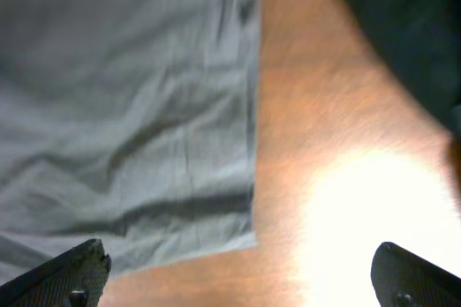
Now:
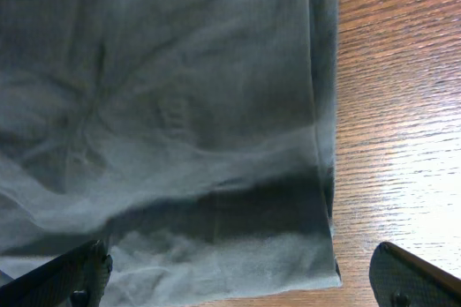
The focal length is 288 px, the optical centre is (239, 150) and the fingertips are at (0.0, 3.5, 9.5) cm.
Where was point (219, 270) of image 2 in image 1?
[195, 235]
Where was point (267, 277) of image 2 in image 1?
[220, 237]
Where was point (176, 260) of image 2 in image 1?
[171, 231]
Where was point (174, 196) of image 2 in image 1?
[169, 198]
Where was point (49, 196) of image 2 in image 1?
[91, 196]
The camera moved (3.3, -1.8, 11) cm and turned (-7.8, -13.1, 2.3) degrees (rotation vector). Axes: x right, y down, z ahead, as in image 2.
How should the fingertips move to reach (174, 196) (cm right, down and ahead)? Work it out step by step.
Match in image 1: (169, 198)
Lens distortion: small
Without the rotation = (169, 198) rotated by (7.8, 13.1, -2.3) degrees = (238, 159)
Shift in x = 238 − 174 = 64 px
Pixels from centre = 238 − 239 = -1 px
Depth = (focal length × move right − pixels from centre × move ahead) ÷ shift = (288 × 3.3 − (-1) × 11) ÷ 64 = (950.4 − (-11)) ÷ 64 = 961.4 ÷ 64 = 15.0 cm
Right of the camera = (x − centre x) × depth ÷ focal length = (174 − 239) × 15.0 ÷ 288 = -3.4 cm
Down from the camera = (y − centre y) × depth ÷ focal length = (196 − 150) × 15.0 ÷ 288 = 2.4 cm
Offset = (right, down, depth) − fingertips = (-3.4, 2.4, 15.0) − (0.0, 3.5, 9.5) = (-3.4, -1.1, 5.5) cm
Is that point where the fingertips would close? no
